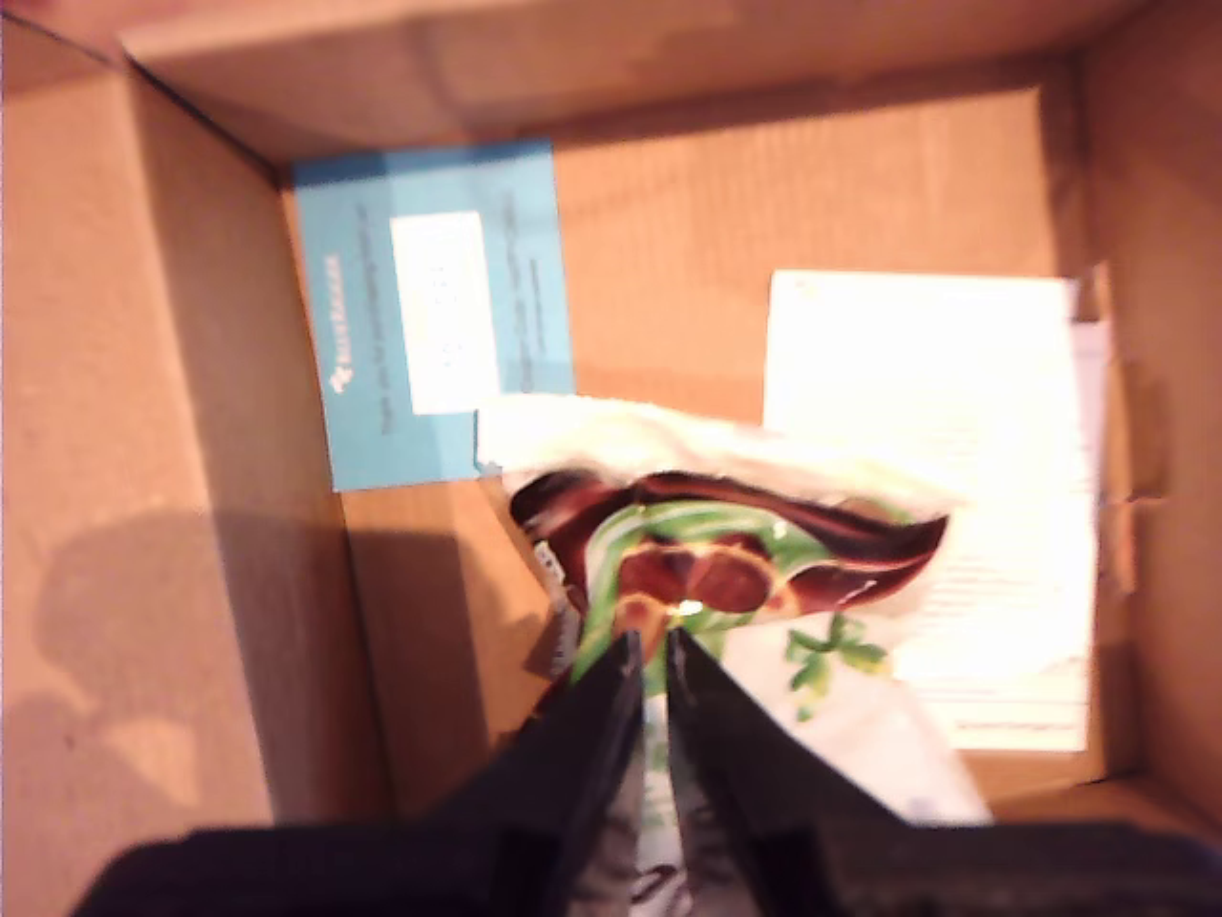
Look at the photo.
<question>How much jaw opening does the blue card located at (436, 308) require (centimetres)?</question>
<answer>Looks like 6.3 centimetres.</answer>
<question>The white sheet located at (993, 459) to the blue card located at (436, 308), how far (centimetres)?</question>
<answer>I get 14.9 centimetres.</answer>
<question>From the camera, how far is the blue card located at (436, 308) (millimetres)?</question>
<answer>Somewhere near 217 millimetres.</answer>
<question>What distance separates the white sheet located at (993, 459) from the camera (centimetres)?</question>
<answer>The white sheet located at (993, 459) sits about 22.6 centimetres away.</answer>
